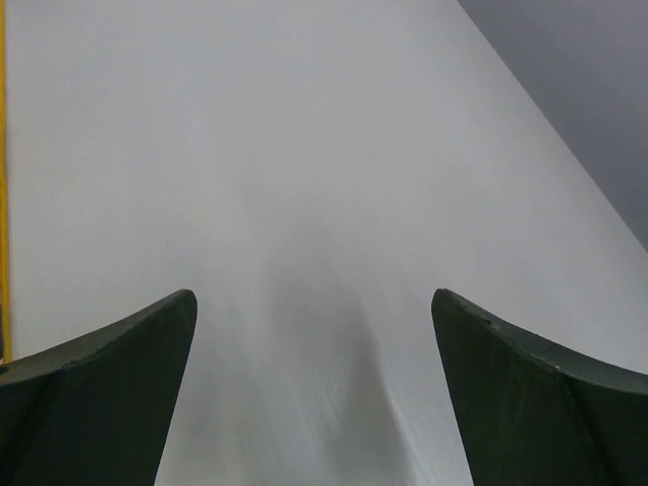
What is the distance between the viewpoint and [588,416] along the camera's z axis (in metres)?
0.065

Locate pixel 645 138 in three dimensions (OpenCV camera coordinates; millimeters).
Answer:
(214, -72, 261)

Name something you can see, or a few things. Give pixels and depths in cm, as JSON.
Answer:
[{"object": "thin yellow strip", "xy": [3, 183], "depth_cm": 21.5}]

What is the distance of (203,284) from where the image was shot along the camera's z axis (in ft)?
0.670

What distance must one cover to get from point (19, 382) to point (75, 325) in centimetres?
13.8

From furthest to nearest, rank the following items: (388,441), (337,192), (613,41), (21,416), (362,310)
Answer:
(613,41) → (337,192) → (362,310) → (388,441) → (21,416)

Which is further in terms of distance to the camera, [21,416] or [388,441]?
[388,441]

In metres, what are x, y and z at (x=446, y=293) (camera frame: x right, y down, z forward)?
(0.044, 0.017, 0.143)

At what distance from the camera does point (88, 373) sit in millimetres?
80

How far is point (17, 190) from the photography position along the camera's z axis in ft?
0.706

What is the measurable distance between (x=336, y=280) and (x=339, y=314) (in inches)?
0.73

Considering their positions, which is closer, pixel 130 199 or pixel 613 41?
pixel 130 199

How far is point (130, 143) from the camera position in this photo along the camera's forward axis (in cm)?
23.7

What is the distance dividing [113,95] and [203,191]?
9.5cm

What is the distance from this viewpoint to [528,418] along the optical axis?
0.084 meters

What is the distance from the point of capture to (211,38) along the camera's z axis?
28.3 cm

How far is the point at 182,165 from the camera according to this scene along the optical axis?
23.4 cm

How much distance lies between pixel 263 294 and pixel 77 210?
113 millimetres
